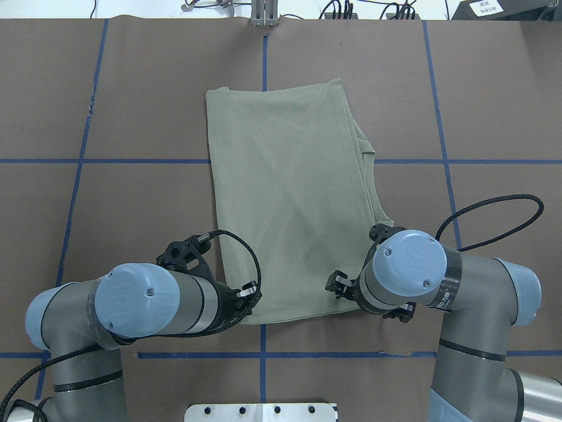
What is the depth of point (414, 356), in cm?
75.9
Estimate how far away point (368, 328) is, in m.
0.78
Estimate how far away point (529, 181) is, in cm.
89.0
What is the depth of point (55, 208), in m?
0.85
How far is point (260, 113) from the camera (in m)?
0.94
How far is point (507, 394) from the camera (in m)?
0.46
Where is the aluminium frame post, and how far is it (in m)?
(264, 13), 0.991 m
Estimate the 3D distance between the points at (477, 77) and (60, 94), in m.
0.99
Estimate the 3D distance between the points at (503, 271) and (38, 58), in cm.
107.1
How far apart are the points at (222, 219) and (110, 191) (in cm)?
25.7
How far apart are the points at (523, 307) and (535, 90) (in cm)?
72.1
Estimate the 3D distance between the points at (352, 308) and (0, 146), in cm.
82.9
